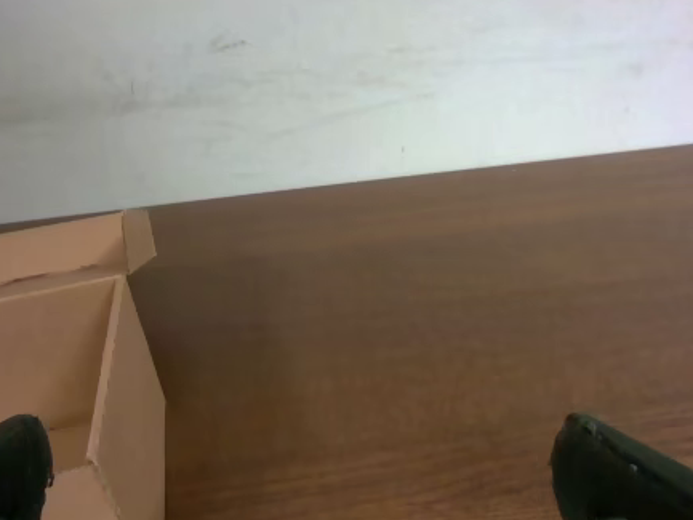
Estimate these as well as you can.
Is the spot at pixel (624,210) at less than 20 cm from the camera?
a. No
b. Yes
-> a.
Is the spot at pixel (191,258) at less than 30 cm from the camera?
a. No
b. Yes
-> a.
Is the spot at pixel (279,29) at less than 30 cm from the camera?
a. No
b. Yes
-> a.
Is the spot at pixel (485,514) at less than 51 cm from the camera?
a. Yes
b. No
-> a.
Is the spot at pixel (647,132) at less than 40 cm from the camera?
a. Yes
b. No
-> b.
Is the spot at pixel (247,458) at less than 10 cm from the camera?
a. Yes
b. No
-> b.
